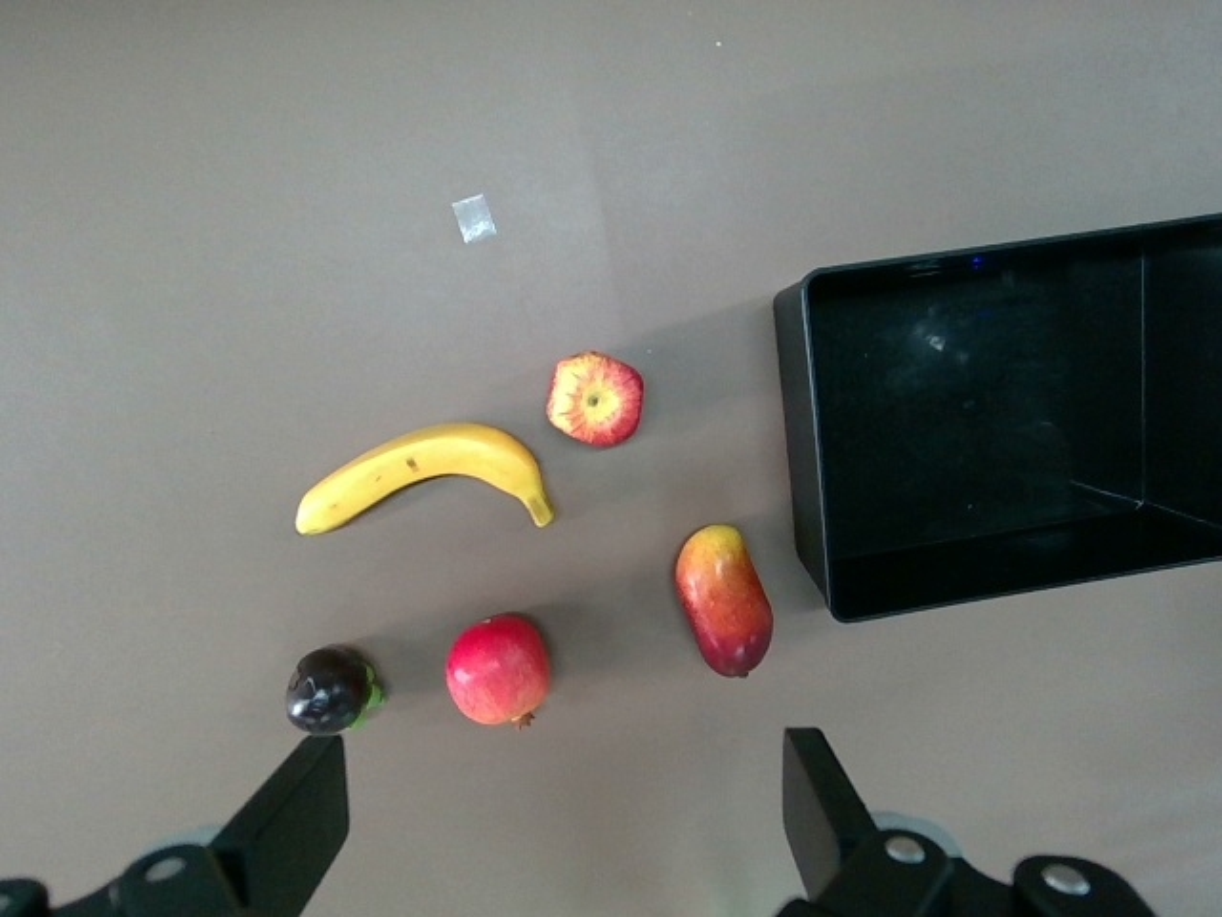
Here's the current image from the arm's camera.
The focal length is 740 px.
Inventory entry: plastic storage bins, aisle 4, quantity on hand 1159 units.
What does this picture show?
It shows a handful of fruits and a dark eggplant-like item on a plain surface beside an empty black bin, with a gripper's fingers at the bottom.
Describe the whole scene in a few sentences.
Several pieces of produce, including a banana, a red and yellow apple, a mango and a pomegranate, are spread over a plain greyish-brown surface, along with a dark purple eggplant-like item with a green top. An open black bin sits on the right, and a small shiny square piece lies towards the top. Two dark gripper fingers reach in from the bottom edge.
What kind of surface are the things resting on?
They are resting on a plain, flat, greyish-brown surface.
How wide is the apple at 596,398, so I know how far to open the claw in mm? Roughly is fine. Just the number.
64
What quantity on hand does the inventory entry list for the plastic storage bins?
1159 units
